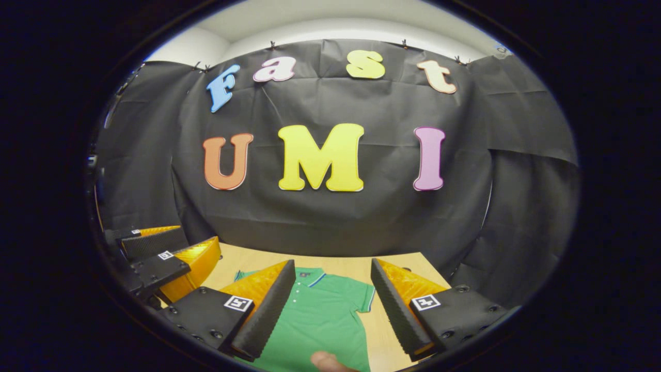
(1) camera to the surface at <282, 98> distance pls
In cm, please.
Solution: 64.7 cm
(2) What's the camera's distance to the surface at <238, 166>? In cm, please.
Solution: 68.2 cm
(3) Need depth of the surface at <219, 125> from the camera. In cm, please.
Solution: 64.7 cm
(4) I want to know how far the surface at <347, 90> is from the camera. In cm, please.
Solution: 63.6 cm
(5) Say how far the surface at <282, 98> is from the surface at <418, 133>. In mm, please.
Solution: 644 mm
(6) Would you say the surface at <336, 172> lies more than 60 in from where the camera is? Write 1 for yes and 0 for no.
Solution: 0
